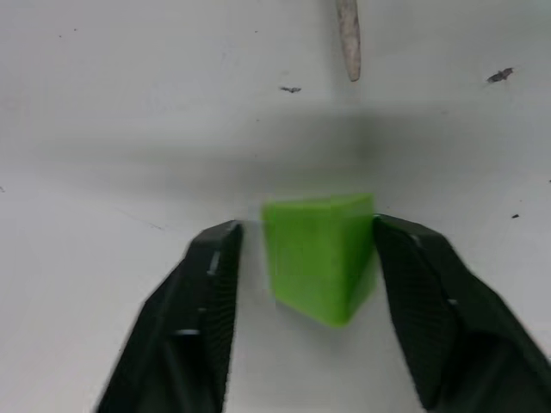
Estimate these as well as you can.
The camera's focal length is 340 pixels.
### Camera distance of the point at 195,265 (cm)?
7.2

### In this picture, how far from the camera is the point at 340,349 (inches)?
3.9

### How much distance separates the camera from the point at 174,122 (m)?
0.101

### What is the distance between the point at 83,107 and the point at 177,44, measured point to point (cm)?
3.5

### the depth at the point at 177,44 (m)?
0.099

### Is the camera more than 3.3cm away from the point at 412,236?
yep

